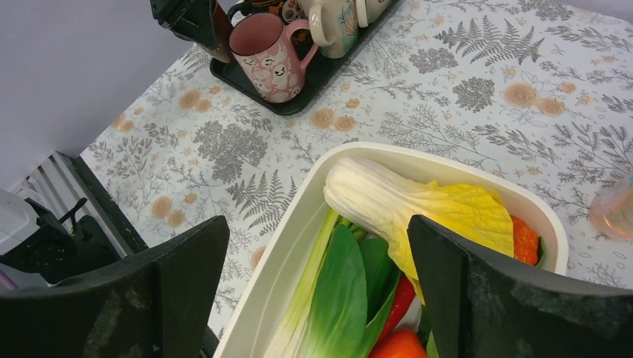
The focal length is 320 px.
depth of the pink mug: 46.3 cm
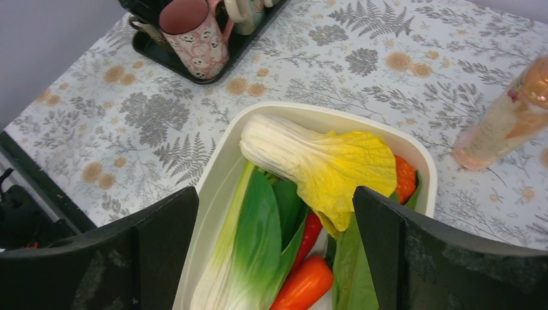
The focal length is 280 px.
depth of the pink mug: 44.9 cm
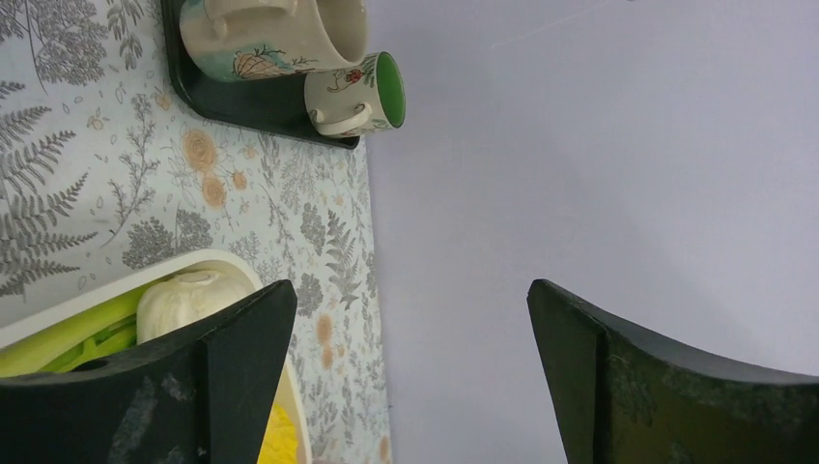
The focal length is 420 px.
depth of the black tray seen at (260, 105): 47.5 cm
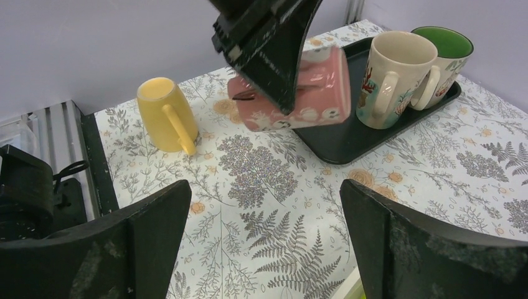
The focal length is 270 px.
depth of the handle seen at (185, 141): 40.8 cm
